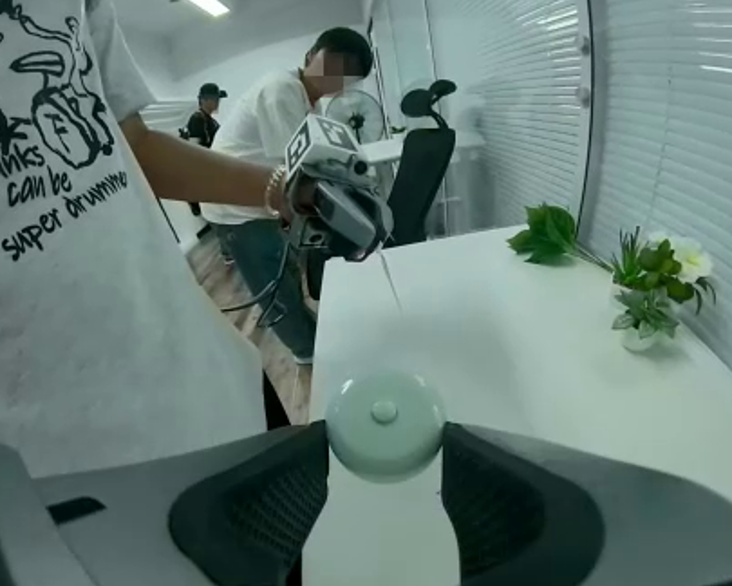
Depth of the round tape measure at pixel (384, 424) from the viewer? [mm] ~95mm
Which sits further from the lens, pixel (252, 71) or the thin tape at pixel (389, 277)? Pixel (252, 71)
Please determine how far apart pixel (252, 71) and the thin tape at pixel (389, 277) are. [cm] ~467.1cm
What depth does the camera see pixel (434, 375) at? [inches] ~14.2in
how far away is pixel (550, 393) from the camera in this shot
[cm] ~29.3cm
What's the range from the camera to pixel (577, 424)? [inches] ~9.8in
